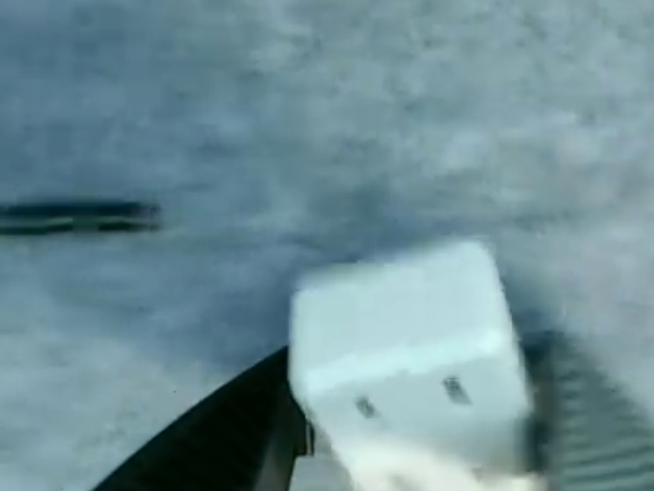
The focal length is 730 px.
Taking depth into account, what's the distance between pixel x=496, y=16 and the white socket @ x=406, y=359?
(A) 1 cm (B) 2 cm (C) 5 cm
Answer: (C)
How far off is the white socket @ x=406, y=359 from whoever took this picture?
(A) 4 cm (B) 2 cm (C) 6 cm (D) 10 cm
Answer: (D)
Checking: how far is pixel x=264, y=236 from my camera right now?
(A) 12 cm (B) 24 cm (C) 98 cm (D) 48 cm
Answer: (A)
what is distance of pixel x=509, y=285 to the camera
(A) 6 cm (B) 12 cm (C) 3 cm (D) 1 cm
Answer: (B)
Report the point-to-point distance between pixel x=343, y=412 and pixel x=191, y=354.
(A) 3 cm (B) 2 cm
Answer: (A)
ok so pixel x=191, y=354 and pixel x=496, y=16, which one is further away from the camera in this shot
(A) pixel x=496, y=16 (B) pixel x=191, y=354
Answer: (B)
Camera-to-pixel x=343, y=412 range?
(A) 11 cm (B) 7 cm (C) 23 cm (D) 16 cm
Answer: (A)
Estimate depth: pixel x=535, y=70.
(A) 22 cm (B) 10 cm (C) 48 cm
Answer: (B)
